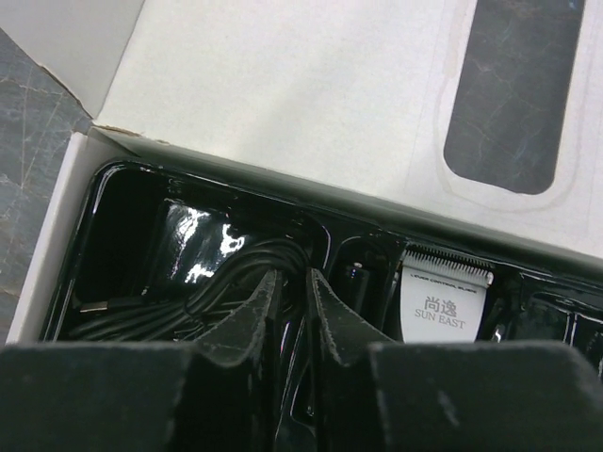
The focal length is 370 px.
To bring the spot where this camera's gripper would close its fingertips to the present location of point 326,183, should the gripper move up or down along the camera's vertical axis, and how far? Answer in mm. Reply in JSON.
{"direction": "up", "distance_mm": 38}

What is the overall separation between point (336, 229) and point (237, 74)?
7.6cm

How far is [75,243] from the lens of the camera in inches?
6.09

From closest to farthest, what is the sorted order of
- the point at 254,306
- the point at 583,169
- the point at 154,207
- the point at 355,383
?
1. the point at 355,383
2. the point at 254,306
3. the point at 583,169
4. the point at 154,207

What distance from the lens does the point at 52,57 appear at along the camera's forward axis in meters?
0.13

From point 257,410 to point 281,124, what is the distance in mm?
111

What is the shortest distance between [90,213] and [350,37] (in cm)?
13.3

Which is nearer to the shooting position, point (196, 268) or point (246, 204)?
point (246, 204)

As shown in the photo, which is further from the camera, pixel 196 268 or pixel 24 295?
pixel 196 268

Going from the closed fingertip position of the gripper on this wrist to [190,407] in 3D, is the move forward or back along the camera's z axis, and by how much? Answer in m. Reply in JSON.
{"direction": "back", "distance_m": 0.112}

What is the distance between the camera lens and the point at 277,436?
15.1 centimetres

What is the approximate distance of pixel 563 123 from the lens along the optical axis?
0.485 feet

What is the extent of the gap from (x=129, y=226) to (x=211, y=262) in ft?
0.14

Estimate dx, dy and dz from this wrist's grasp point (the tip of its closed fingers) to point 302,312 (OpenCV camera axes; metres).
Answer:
(0.003, 0.016, 0.010)

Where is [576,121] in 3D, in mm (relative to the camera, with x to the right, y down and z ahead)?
(112, -43, 148)

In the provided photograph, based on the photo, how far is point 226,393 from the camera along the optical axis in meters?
0.05

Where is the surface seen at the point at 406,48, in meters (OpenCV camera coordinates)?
(0.045, -0.075, 0.153)

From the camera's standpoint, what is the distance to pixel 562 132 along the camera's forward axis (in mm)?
147

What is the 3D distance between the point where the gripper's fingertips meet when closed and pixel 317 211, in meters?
0.03

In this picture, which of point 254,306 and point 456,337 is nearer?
point 254,306

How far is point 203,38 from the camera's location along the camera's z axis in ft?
0.51

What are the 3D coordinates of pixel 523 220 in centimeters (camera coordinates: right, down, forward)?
(8.7, -0.2, 14.3)

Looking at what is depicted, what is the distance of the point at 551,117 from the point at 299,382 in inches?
5.92

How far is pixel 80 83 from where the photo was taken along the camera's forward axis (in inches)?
5.52

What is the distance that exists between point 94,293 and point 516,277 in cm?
18.5

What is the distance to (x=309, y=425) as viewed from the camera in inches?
5.97

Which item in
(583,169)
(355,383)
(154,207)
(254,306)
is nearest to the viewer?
(355,383)
